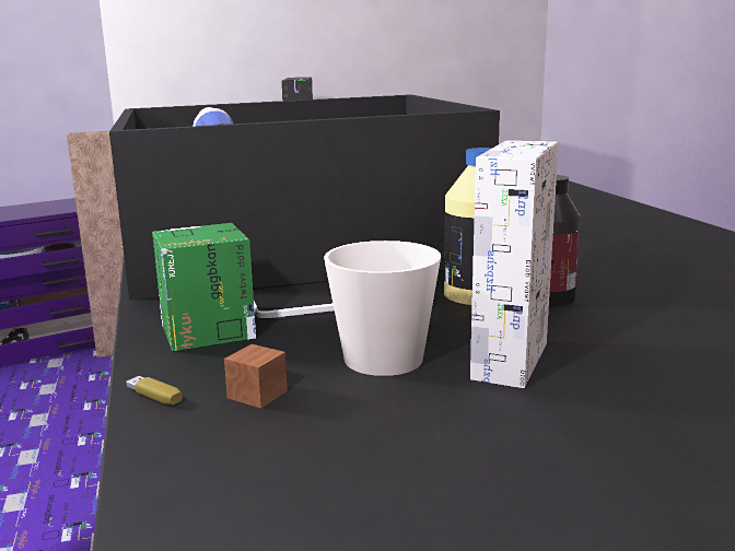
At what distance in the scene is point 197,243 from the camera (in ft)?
1.983

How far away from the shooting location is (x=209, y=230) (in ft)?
2.123

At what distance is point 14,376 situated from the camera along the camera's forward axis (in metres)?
2.161

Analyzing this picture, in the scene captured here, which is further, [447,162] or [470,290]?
[447,162]

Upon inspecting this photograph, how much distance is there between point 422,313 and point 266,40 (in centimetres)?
82.1

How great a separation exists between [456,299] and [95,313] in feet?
5.842

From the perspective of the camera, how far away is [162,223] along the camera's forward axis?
2.409 ft

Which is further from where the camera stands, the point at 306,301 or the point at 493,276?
the point at 306,301

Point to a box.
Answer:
(205,285)

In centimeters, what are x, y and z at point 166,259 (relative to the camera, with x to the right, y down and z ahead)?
(-16.3, -1.3, 59.2)

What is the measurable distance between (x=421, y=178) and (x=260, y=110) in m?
0.322

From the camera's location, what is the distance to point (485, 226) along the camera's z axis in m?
0.519

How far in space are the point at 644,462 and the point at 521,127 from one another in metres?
1.041

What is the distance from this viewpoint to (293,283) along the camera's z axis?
788 millimetres

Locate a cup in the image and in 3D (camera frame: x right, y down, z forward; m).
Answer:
[383,303], at (0.011, 0.020, 0.539)

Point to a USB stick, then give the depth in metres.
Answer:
(155,390), 0.525 metres

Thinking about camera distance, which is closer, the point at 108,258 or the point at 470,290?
the point at 470,290

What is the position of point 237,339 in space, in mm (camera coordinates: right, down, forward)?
(-112, 55, 635)

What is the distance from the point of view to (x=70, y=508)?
153.1 centimetres

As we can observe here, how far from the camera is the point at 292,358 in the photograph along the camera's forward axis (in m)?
0.601
